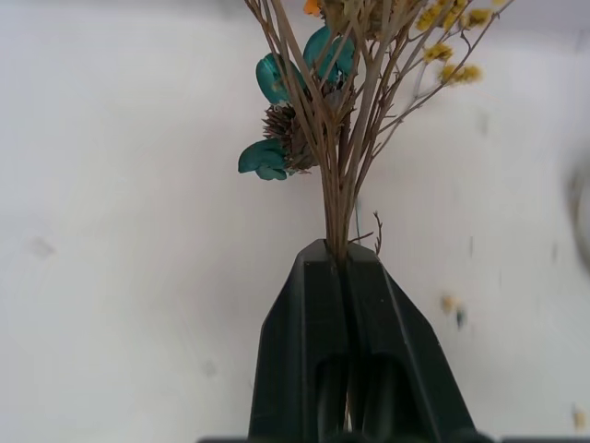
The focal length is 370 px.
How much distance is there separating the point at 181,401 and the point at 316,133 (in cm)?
10.1

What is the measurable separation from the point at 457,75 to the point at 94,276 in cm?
19.6

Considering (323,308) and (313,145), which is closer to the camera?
(323,308)

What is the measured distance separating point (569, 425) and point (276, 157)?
0.484 feet

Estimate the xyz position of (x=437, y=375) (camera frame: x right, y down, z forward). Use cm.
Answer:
(2.4, 2.6, 6.2)

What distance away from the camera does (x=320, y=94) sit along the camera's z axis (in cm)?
9.2

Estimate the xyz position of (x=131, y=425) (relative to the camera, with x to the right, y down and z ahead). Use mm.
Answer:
(-55, 67, 120)

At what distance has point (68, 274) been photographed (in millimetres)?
137

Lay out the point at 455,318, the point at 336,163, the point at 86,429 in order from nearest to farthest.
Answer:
the point at 336,163 < the point at 86,429 < the point at 455,318

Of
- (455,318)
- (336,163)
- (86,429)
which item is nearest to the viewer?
(336,163)

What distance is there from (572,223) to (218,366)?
17.4cm

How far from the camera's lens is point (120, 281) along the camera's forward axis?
13.8 cm

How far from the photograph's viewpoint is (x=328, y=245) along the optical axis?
94mm

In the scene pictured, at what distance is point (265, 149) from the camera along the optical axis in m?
0.11

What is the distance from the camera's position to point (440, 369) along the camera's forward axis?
0.06m

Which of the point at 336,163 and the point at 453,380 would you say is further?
the point at 336,163

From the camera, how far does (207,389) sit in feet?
0.42

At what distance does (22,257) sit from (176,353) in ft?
0.23

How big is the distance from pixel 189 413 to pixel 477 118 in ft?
0.61

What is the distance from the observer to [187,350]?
132mm

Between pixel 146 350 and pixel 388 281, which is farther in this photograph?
pixel 146 350

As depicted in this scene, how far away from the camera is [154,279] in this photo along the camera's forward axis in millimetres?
140

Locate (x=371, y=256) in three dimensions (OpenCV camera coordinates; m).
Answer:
(0.017, 0.007, 0.085)
